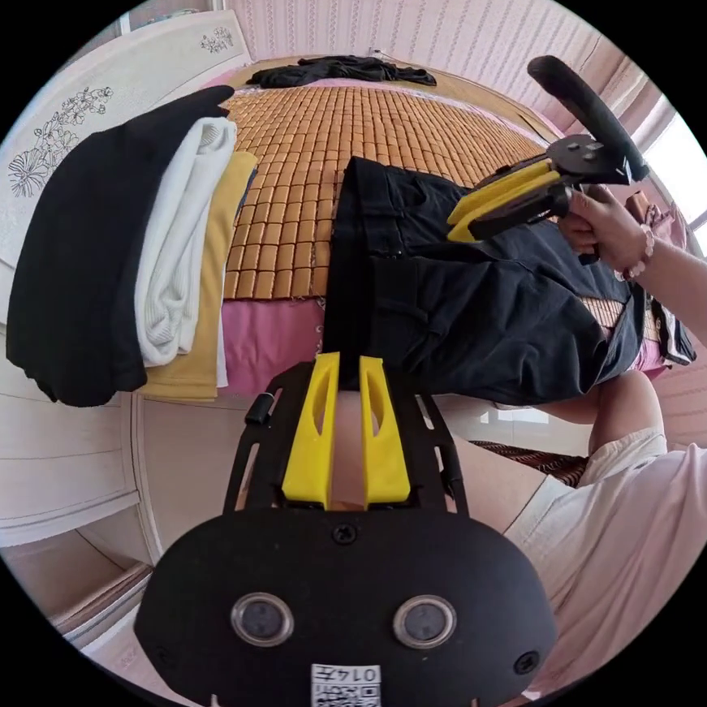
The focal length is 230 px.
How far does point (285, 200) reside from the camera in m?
0.329

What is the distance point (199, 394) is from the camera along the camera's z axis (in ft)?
0.739

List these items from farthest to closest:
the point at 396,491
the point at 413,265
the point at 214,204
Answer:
the point at 413,265 → the point at 214,204 → the point at 396,491

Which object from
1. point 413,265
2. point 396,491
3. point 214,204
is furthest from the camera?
point 413,265

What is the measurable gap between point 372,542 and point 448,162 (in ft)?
2.120

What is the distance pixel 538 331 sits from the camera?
32.3cm

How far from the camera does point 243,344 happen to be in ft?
0.943

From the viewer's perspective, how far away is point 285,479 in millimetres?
63

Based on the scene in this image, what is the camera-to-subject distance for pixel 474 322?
0.300 meters

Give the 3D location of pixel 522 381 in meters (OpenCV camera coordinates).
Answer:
(0.283, 0.047, 0.320)

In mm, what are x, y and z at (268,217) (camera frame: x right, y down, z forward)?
(-140, -224, 322)

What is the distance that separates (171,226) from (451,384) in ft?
1.169

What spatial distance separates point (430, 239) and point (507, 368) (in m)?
0.232

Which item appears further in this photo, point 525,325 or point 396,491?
point 525,325

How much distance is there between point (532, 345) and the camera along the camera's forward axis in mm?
322

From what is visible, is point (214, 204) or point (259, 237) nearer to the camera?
point (214, 204)

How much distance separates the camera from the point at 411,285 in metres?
0.289

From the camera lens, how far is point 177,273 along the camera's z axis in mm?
166

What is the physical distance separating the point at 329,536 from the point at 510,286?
1.336 feet

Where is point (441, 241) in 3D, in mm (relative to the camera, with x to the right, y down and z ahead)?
(137, -175, 318)

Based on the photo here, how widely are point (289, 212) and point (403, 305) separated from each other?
243mm

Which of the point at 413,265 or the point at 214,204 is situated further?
the point at 413,265

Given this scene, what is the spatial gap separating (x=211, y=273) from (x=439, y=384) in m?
0.318
